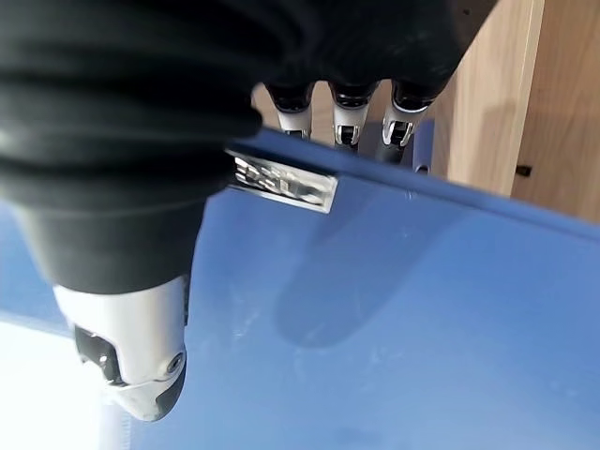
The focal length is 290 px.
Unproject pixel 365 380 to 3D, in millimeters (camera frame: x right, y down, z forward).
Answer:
(39, 69, 146)

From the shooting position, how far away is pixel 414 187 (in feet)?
0.366

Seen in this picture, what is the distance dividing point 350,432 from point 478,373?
2.82 inches

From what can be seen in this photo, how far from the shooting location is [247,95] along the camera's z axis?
0.200 ft

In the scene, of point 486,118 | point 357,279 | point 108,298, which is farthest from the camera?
point 486,118

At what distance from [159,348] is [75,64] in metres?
0.064

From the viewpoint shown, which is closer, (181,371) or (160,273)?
(160,273)

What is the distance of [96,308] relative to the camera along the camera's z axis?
65mm

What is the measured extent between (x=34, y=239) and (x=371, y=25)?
0.263 ft

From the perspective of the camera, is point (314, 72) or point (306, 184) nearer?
point (314, 72)

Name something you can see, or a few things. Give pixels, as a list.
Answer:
- small metal clasp [281, 180]

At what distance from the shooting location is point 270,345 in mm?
133

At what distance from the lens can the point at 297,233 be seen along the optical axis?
11.3 centimetres

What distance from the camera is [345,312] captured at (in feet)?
0.423

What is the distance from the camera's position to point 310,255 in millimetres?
117

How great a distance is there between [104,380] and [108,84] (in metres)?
0.070

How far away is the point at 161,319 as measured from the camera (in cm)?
7.3

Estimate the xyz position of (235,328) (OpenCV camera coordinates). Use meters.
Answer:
(-0.022, 0.039, 0.130)
